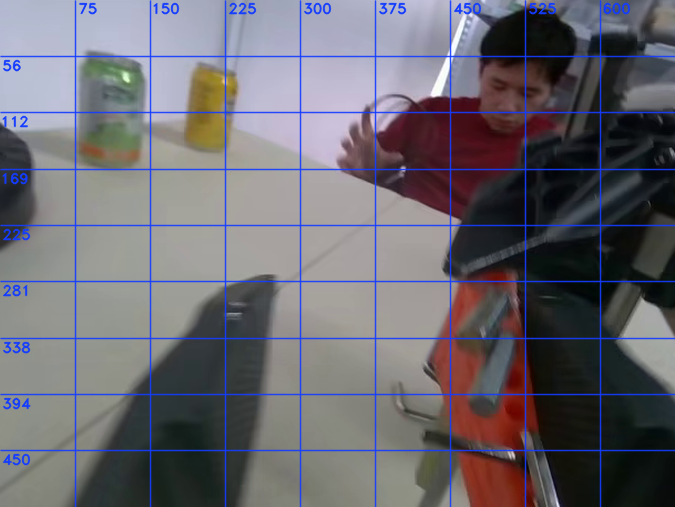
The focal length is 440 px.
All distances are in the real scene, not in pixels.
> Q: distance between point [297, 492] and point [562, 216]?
Roughly 18.0 cm.
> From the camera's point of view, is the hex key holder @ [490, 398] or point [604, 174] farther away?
Point [604, 174].
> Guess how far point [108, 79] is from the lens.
Roughly 43.2 cm.
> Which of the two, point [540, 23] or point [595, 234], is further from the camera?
Point [540, 23].
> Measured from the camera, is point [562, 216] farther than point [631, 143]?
No.
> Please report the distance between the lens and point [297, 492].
Roughly 20.4 cm.
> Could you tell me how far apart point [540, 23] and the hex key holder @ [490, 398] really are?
Roughly 98.3 cm.
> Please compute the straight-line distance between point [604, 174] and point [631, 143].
Roughly 2.1 cm.
